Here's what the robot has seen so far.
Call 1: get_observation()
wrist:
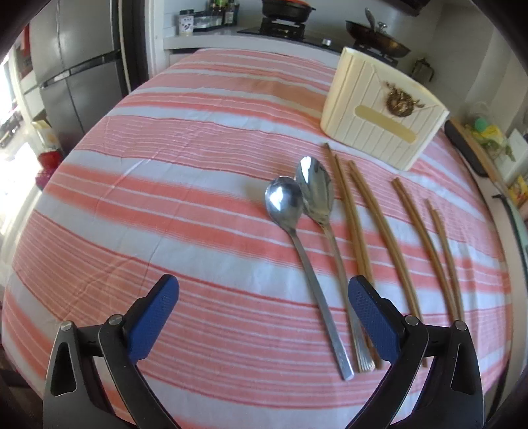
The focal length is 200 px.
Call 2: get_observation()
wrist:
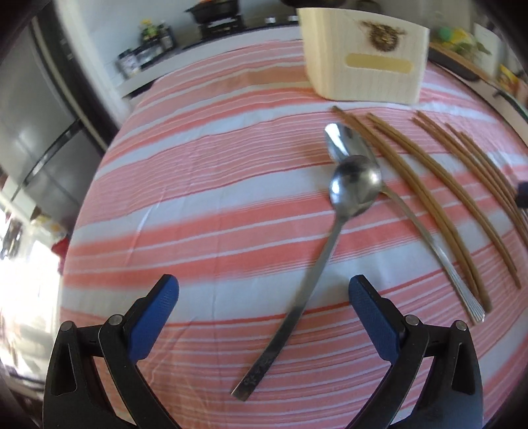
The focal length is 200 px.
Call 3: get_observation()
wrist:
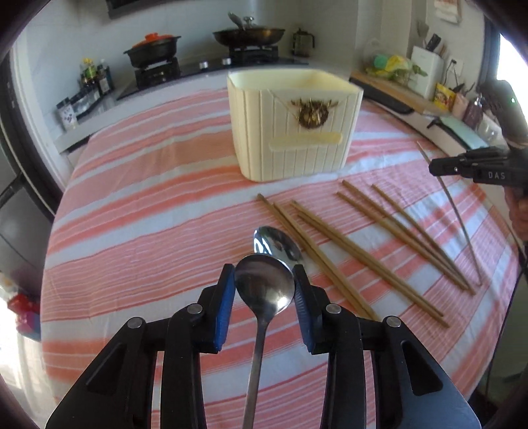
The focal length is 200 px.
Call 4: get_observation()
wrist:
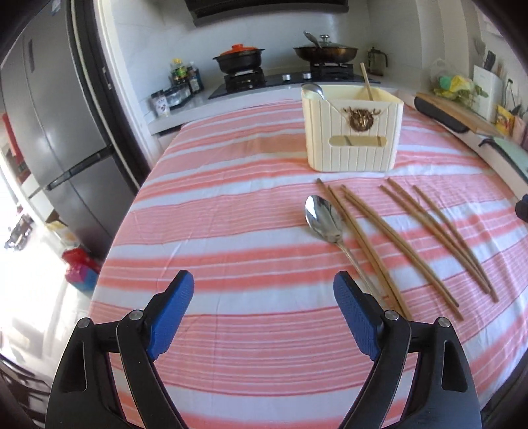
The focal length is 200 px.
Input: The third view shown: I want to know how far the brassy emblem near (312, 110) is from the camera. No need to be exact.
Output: From the lens, the brassy emblem near (312, 110) is about 0.20 metres away.
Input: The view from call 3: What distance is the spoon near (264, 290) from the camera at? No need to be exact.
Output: The range from the camera to the spoon near (264, 290) is 0.12 metres.
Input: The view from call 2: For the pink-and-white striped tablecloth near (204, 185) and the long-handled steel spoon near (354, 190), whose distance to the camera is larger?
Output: Of the pink-and-white striped tablecloth near (204, 185) and the long-handled steel spoon near (354, 190), the one sitting further away is the pink-and-white striped tablecloth.
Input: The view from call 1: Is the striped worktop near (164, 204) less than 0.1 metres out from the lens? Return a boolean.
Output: False
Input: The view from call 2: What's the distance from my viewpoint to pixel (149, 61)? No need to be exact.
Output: From where the picture was taken, pixel (149, 61) is about 0.51 metres away.
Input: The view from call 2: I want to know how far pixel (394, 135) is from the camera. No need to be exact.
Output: Along the camera's viewing axis, pixel (394, 135) is 0.16 metres out.
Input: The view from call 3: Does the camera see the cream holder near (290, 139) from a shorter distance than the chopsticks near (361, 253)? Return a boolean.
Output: False
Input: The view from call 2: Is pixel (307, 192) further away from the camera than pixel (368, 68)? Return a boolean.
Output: False
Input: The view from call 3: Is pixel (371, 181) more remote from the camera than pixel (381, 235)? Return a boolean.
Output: True
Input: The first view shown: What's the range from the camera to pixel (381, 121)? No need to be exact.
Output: Looking through the camera, pixel (381, 121) is about 0.21 metres away.
